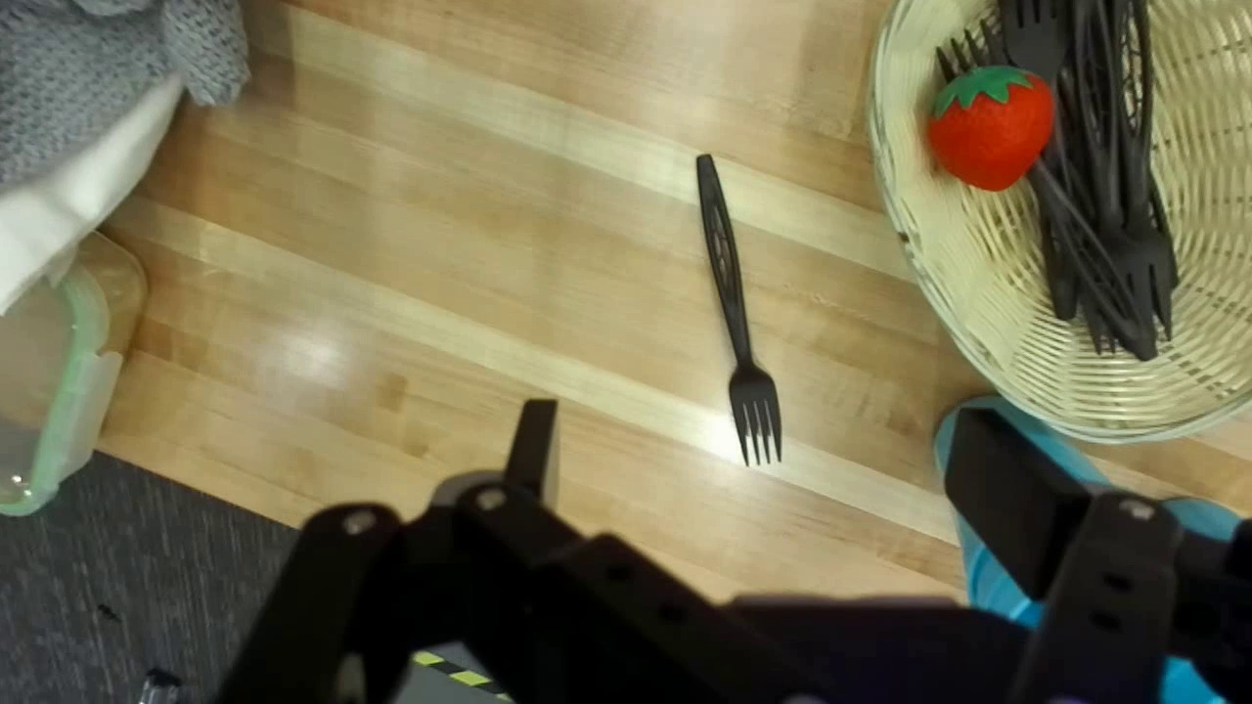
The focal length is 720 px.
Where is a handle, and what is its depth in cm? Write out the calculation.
Pixel: (726, 258)
Endpoints: (703, 155), (745, 363)
Apparent size = √((745 - 703)² + (363 - 155)²) = 212 px
Physical size ≈ 11.0 cm
Distance = focal length × physical size / apparent size = 720 × 11.0 / 212 = 37.4 cm
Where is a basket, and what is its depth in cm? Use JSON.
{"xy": [1207, 242], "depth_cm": 32.2}
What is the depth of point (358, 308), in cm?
42.6
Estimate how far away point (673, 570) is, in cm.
45.4
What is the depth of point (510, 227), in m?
0.39
